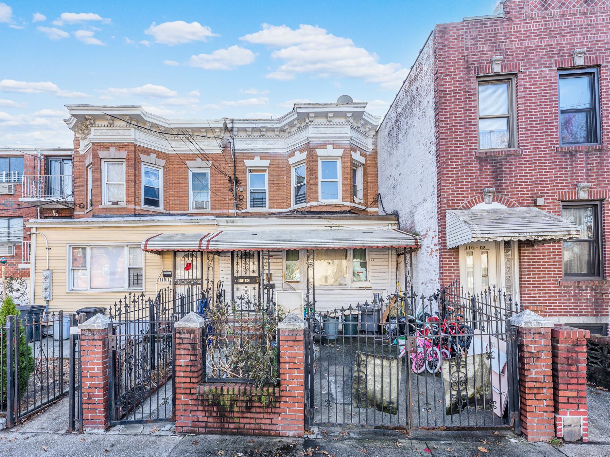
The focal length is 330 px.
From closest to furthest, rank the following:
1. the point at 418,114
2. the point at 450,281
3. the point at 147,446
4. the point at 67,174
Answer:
the point at 147,446 < the point at 450,281 < the point at 418,114 < the point at 67,174

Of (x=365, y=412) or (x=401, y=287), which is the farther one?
(x=401, y=287)

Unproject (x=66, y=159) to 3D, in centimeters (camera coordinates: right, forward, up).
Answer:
(-1294, 1739, 372)

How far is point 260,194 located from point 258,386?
34.6 ft

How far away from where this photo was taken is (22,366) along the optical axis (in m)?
5.12

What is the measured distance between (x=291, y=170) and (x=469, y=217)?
26.6 feet

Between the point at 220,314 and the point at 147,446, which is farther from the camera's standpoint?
the point at 220,314

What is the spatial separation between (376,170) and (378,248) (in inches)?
174

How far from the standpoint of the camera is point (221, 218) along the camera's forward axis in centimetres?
1152

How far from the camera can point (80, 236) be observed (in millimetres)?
11743

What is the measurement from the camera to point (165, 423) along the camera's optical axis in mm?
4627

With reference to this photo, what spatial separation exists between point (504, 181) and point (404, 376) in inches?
204

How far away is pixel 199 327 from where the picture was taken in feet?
14.5

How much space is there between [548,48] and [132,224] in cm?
1314

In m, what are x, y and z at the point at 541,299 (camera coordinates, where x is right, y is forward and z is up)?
(5.46, 7.69, -1.66)

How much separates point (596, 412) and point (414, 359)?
264 cm

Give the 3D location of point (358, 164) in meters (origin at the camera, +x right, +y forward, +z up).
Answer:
(2.24, 13.86, 2.69)

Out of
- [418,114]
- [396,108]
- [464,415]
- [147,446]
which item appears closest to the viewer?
[147,446]

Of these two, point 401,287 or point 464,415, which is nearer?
point 464,415

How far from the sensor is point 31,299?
1157 centimetres

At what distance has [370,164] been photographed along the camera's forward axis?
46.5ft

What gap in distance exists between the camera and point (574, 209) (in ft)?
26.3

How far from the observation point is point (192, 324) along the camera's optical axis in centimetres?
442
